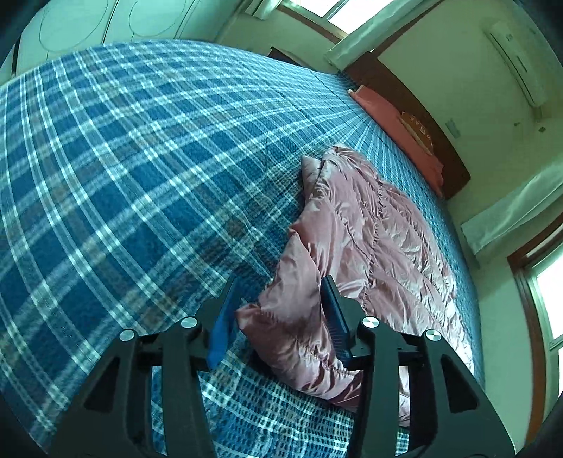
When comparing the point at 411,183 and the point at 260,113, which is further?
the point at 411,183

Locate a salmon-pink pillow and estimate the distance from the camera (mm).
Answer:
(394, 122), 1268 mm

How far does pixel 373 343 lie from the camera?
0.211 ft

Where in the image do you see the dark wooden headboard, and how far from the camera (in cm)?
[444, 144], 145.5 cm

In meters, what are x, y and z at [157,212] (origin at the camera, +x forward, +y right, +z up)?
(0.116, -0.076, 0.010)

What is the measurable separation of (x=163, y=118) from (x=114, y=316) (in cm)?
16.1

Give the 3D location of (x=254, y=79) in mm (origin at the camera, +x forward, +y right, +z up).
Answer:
(330, -51, 276)

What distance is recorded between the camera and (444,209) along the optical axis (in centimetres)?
127.8

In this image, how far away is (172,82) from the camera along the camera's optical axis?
0.185 meters

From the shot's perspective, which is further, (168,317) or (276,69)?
(276,69)

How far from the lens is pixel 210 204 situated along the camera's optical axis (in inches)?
5.77

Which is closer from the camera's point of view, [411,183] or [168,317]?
[168,317]

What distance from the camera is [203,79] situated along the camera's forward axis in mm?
224

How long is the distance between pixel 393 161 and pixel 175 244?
2.920 feet

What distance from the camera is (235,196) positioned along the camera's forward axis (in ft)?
0.546

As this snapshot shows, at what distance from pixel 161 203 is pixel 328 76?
142.9cm

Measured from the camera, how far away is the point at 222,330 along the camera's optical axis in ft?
0.255

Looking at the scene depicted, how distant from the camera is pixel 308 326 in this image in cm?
11.1

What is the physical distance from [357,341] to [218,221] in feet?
0.373

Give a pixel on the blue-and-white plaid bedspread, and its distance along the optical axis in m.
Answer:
(122, 169), 0.110 m
